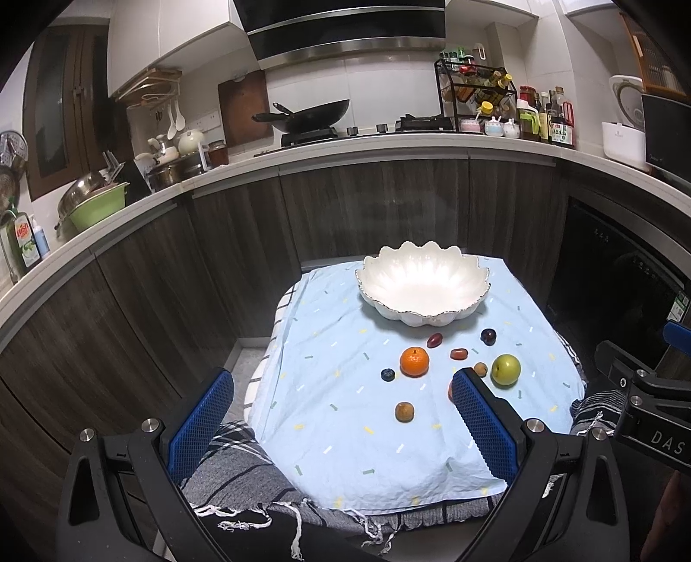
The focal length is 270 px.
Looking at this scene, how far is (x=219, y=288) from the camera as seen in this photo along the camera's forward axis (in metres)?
1.020

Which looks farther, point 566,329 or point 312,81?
point 312,81

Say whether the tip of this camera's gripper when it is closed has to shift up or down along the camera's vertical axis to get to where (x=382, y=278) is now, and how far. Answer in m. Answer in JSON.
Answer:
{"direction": "up", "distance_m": 0.072}

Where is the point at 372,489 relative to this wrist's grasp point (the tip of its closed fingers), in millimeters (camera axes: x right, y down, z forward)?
(37, 201, 127)

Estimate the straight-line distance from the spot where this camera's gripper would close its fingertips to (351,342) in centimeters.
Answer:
36.3

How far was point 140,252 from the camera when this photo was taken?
0.605 metres

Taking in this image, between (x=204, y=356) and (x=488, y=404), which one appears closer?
(x=488, y=404)

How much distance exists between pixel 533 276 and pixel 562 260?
15.1 cm

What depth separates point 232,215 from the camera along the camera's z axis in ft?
2.745

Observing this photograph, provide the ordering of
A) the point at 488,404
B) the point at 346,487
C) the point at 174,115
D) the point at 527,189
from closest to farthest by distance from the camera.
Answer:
1. the point at 488,404
2. the point at 346,487
3. the point at 527,189
4. the point at 174,115

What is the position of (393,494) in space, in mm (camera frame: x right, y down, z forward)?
(62, 242, 250)

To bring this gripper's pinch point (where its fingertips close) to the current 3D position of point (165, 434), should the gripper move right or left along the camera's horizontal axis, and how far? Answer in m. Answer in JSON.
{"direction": "left", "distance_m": 0.054}

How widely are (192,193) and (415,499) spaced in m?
1.029

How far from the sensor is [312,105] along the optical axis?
3.472ft

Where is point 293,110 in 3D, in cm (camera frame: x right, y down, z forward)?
(-23.9, -91.1, 107.6)

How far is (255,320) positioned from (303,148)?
728mm

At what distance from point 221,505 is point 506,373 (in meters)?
0.399

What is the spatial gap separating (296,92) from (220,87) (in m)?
0.427

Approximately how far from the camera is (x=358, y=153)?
70.4cm

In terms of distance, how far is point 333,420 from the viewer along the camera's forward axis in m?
0.352

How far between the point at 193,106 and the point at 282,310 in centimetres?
131.8

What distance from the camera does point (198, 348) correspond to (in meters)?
0.863

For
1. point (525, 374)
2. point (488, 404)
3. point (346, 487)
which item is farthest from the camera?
point (525, 374)

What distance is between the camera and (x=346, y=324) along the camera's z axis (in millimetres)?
530

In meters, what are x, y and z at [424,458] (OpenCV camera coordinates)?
(0.104, 0.208, 0.278)

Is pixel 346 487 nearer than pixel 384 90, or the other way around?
pixel 346 487

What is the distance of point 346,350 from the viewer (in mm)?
471
